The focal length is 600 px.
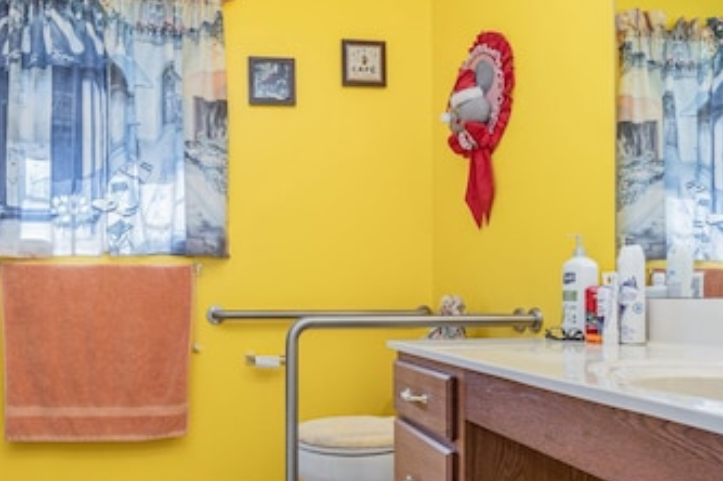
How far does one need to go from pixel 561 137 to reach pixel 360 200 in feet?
3.11

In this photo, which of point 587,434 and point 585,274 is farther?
point 585,274

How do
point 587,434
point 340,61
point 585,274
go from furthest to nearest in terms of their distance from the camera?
point 340,61, point 585,274, point 587,434

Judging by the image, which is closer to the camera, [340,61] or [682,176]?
[682,176]

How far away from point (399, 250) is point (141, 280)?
1.04m

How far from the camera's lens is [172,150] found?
2.29 metres

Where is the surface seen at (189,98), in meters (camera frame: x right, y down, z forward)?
(-0.67, -0.53, 2.33)

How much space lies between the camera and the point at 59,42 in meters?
2.22

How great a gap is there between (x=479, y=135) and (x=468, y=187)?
189 mm

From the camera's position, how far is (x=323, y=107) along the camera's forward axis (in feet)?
8.18

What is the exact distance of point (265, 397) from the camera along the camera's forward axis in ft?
7.61

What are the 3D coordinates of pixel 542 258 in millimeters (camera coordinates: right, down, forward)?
(511, 64, 1806)

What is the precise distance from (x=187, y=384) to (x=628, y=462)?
6.01 feet

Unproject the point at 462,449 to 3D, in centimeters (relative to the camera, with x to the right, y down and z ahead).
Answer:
(18, 38, 106)

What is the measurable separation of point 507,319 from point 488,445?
635mm

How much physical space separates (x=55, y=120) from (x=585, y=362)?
2.00 m

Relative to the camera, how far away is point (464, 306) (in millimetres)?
2199

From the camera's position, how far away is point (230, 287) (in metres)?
2.33

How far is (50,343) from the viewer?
2.08 metres

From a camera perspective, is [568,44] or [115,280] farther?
[115,280]

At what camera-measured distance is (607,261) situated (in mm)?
1534

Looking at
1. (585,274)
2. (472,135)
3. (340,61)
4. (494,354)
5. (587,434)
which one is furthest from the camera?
(340,61)

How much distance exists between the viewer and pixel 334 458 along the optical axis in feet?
5.62
